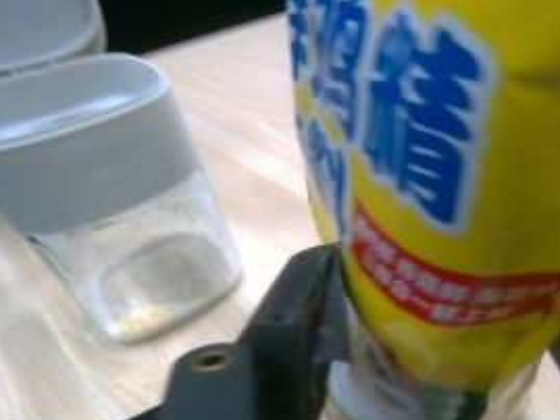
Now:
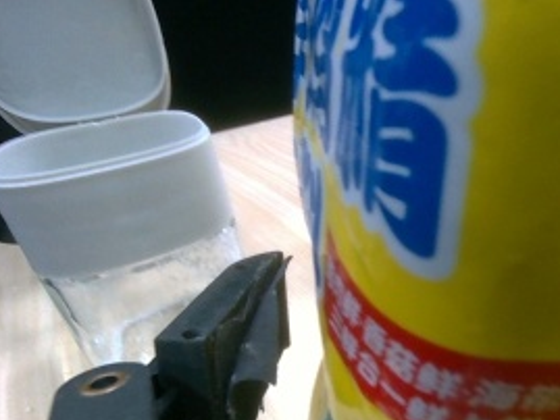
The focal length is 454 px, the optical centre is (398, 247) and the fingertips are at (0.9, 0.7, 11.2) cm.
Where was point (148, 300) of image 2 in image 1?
[120, 246]
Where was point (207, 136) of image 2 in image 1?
[166, 85]
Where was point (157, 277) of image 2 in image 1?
[136, 224]
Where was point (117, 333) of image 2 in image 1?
[96, 281]
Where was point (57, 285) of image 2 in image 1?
[43, 242]
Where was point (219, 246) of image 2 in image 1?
[193, 190]
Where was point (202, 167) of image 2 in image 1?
[168, 118]
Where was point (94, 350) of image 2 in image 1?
[84, 299]
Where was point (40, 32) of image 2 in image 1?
out of view
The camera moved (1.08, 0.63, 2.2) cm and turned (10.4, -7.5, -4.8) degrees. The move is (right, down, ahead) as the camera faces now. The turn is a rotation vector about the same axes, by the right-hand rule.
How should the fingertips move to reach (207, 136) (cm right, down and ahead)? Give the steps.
In image 1: (166, 85)
Lens distortion: small
Without the rotation = (166, 85) rotated by (-10.4, 7.5, 4.8) degrees = (255, 165)
Disparity in x = 255 - 207 = 48 px
Pixels from centre = 255 - 398 = -143 px
Depth = (focal length · move right - pixels from centre · move ahead) / disparity = (454 · 1.08 - (-143) · 2.2) / 48 = (490.32 - (-314.6)) / 48 = 804.92 / 48 = 16.8 cm
Right of the camera = (x - centre x) · depth / focal length = (207 - 398) · 16.8 / 454 = -7.1 cm
Down from the camera = (y - centre y) · depth / focal length = (136 - 247) · 16.8 / 454 = -4.1 cm
Offset = (right, down, depth) - fingertips = (-7.1, -4.1, 16.8) - (0.9, 0.7, 11.2) = (-8.0, -4.8, 5.6) cm
Would closing now pinch that exact spot? no
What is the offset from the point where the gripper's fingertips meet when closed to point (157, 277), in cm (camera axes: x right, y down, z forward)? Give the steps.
In image 1: (136, 224)
Lens distortion: small
Without the rotation = (136, 224) rotated by (-10.4, 7.5, 4.8) degrees = (209, 287)
Disparity in x = 209 - 157 = 52 px
Pixels from centre = 209 - 398 = -189 px
Depth = (focal length · move right - pixels from centre · move ahead) / disparity = (454 · 1.08 - (-189) · 2.2) / 52 = (490.32 - (-415.8)) / 52 = 906.12 / 52 = 17.4 cm
Right of the camera = (x - centre x) · depth / focal length = (157 - 398) · 17.4 / 454 = -9.2 cm
Down from the camera = (y - centre y) · depth / focal length = (277 - 247) · 17.4 / 454 = 1.1 cm
Offset = (right, down, depth) - fingertips = (-9.2, 1.1, 17.4) - (0.9, 0.7, 11.2) = (-10.1, 0.4, 6.2) cm
Would closing now pinch that exact spot? no
